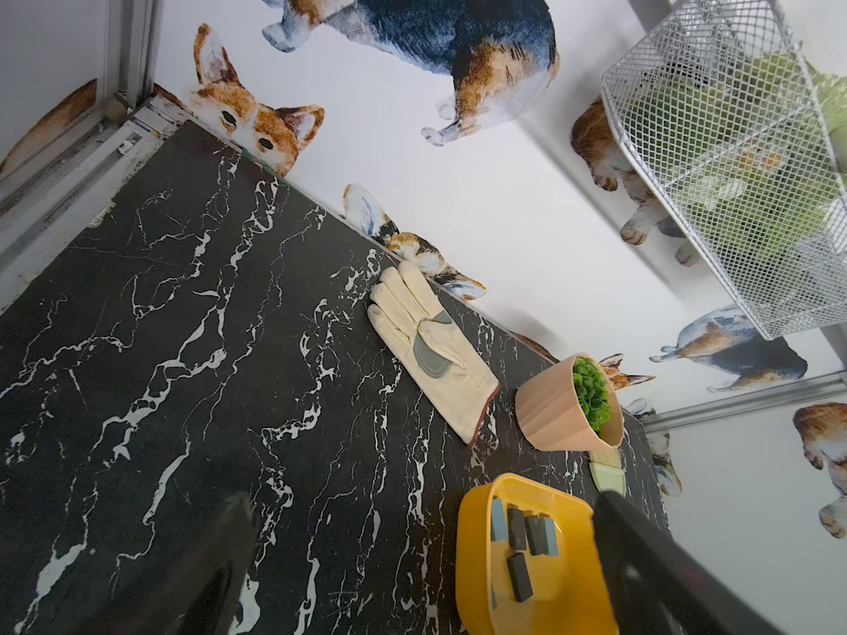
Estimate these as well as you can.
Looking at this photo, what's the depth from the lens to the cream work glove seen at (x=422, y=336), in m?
roughly 0.505 m
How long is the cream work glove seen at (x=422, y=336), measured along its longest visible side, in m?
roughly 0.243 m
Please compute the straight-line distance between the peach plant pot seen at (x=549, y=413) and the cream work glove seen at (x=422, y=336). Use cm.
roughly 21.7 cm
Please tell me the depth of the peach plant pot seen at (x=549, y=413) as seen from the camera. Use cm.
roughly 52.2 cm
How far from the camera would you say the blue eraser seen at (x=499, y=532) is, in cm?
roughly 45.7 cm
